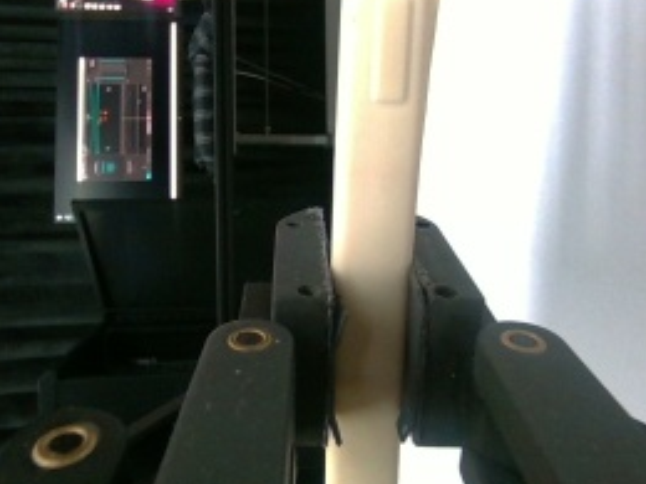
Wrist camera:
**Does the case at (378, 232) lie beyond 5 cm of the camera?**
yes

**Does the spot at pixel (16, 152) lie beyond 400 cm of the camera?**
no

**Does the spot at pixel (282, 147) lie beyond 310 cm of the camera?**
no

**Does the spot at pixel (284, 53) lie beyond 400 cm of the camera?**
no

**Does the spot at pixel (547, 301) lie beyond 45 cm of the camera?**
no

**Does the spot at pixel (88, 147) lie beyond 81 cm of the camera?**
yes

